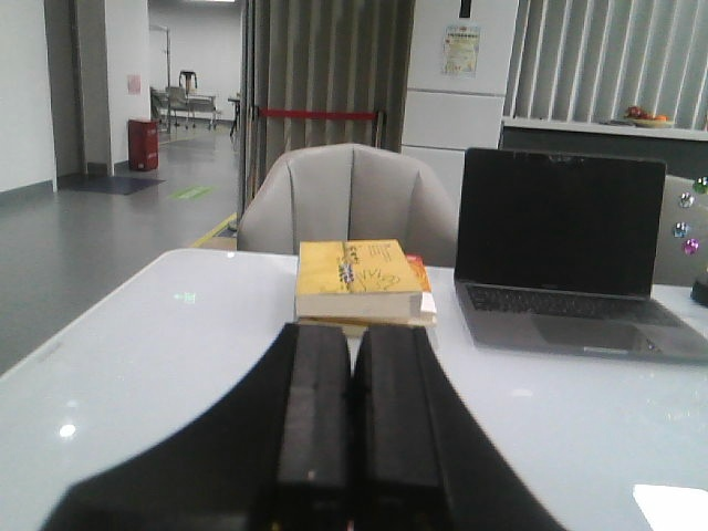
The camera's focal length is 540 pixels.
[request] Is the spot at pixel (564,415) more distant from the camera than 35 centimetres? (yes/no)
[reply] Yes
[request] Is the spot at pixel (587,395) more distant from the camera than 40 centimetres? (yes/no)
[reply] Yes
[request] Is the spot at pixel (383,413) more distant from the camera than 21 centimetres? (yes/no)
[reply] No
